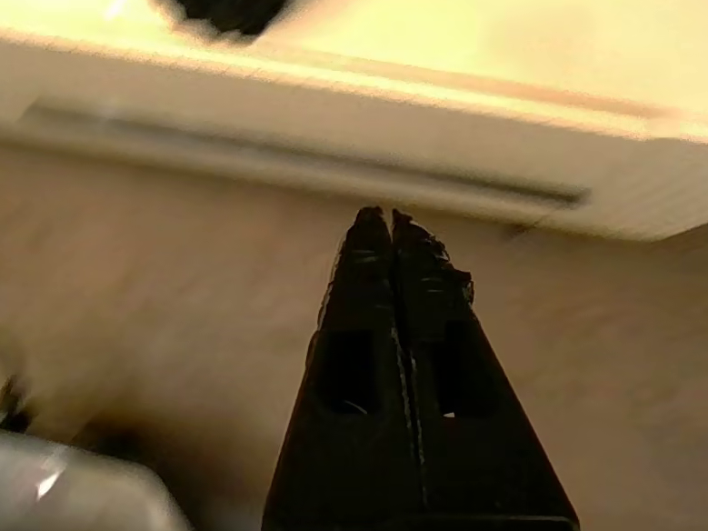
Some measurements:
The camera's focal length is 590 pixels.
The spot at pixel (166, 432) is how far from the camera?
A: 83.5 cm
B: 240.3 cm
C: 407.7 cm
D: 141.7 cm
A: 83.5 cm
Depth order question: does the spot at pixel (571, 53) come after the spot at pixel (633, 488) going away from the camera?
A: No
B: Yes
A: No
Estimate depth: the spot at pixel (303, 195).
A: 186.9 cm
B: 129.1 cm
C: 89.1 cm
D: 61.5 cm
C: 89.1 cm
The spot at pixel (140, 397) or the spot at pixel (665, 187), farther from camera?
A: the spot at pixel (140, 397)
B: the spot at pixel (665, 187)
A: the spot at pixel (140, 397)
